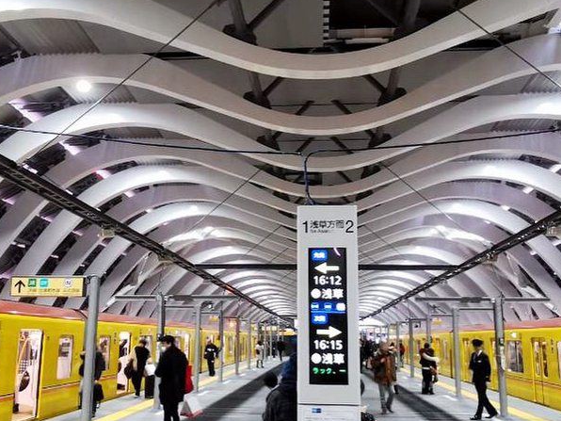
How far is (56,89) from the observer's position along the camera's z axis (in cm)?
1597

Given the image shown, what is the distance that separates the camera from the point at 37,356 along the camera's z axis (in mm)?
14019

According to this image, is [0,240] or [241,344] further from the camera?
[241,344]

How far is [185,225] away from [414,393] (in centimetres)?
1423

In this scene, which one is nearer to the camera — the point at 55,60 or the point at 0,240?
the point at 55,60

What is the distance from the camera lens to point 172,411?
1094cm

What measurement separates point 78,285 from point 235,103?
5749 millimetres

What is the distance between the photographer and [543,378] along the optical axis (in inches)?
806

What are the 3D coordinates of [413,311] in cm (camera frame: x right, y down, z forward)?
(1381, 1067, 6348)

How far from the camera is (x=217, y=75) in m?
15.1

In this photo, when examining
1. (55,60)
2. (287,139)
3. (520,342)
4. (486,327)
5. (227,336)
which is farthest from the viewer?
(227,336)

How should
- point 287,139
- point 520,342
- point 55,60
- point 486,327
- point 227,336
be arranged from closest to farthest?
point 55,60
point 287,139
point 520,342
point 486,327
point 227,336

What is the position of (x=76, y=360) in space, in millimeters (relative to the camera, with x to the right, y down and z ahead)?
(-5911, 4325, 16899)

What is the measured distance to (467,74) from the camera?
13.6 m

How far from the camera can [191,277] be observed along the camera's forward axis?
135 ft

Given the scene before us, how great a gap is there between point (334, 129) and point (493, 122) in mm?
6745

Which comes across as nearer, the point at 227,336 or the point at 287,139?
the point at 287,139

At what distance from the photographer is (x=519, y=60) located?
13169mm

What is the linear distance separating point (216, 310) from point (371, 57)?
18.5 meters

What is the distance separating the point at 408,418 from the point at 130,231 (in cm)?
880

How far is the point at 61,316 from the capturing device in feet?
49.5

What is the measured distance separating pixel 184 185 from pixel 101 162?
22.4 feet

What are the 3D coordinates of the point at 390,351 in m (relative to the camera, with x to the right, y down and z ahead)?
(2.80, 3.69, 15.64)
